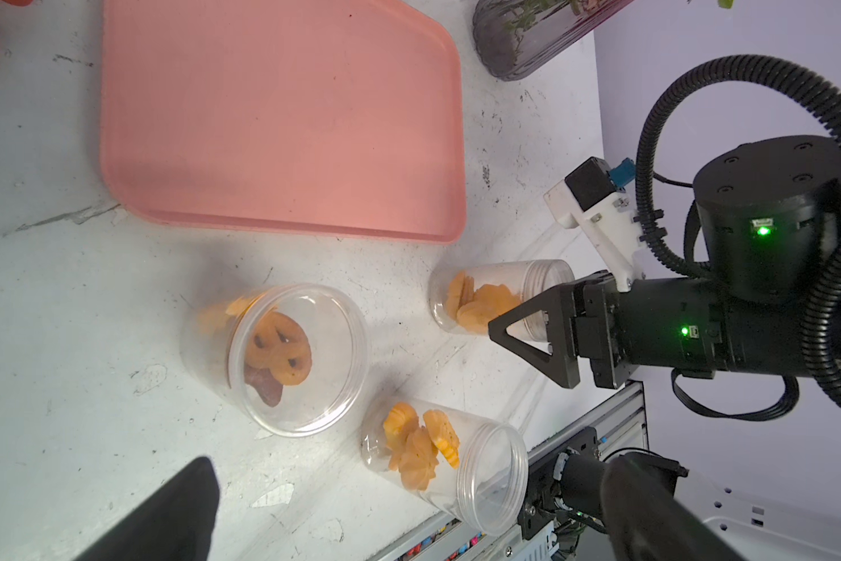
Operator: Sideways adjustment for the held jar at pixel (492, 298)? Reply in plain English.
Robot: The lateral shift required before the jaws line up with the held jar at pixel (492, 298) is 7.0cm right.
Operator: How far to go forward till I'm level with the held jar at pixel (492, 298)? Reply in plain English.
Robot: The approach depth from the fingertips to the held jar at pixel (492, 298) is about 23.4cm.
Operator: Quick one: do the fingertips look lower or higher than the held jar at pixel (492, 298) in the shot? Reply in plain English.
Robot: In the shot, the fingertips appear lower than the held jar at pixel (492, 298).
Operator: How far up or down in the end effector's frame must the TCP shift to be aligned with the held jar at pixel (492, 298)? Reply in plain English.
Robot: The TCP, moving up or down in the gripper frame to center on the held jar at pixel (492, 298), needs to go 9.6cm down.
